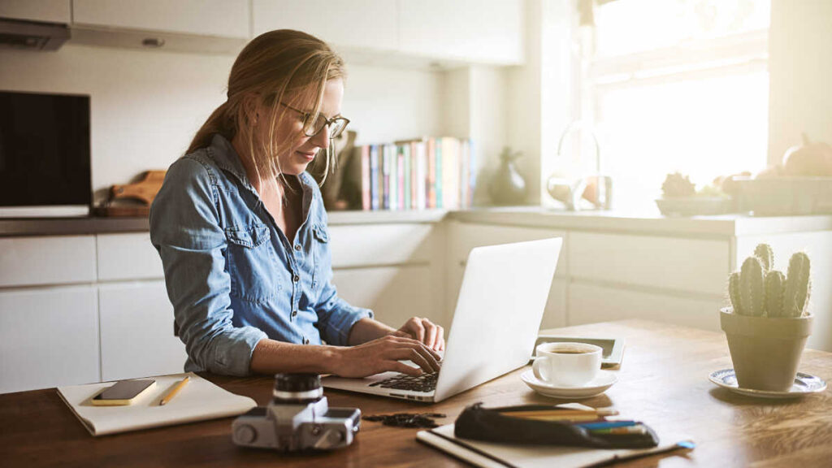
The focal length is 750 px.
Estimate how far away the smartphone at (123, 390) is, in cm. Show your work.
Edges: (91, 403), (155, 380)
Actual size across the view ≈ 9.3 cm
Apparent size = √((155 - 91)² + (403 - 380)²) = 68 px
Distance = focal length · actual size / apparent size = 750 · 9.3 / 68 = 102.6 cm
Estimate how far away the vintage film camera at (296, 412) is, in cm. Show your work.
Edges: (233, 420), (361, 420)
Actual size across the view ≈ 14.1 cm
Apparent size = 361 - 233 = 128 px
Distance = focal length · actual size / apparent size = 750 · 14.1 / 128 = 82.6 cm
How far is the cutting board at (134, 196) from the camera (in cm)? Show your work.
Edges: (95, 214), (166, 170)
Actual size across the view ≈ 35.7 cm
Apparent size = √((166 - 95)² + (214 - 170)²) = 84 px
Distance = focal length · actual size / apparent size = 750 · 35.7 / 84 = 318.8 cm
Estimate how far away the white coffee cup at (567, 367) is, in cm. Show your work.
Edges: (532, 363), (601, 366)
Actual size across the view ≈ 9.8 cm
Apparent size = √((601 - 532)² + (366 - 363)²) = 69 px
Distance = focal length · actual size / apparent size = 750 · 9.8 / 69 = 106.5 cm
